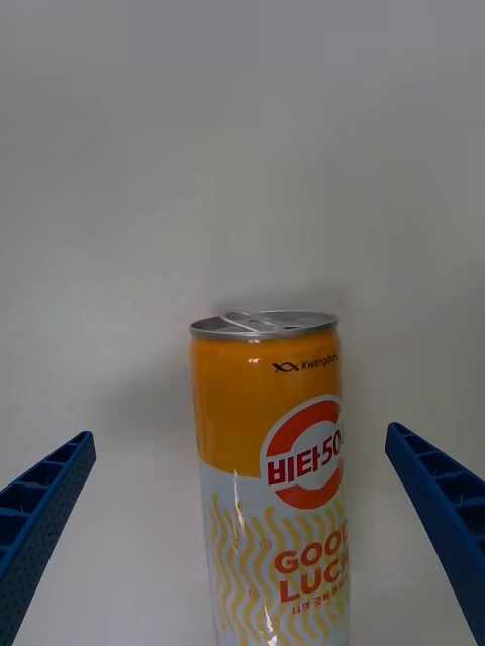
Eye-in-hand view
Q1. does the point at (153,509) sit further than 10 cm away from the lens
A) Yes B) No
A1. A

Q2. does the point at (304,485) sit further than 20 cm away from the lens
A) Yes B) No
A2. B

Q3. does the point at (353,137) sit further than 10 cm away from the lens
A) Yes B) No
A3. A

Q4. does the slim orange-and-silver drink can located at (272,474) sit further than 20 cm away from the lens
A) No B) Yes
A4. A

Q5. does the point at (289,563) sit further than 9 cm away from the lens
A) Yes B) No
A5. A

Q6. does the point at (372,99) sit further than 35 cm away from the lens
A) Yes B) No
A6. B

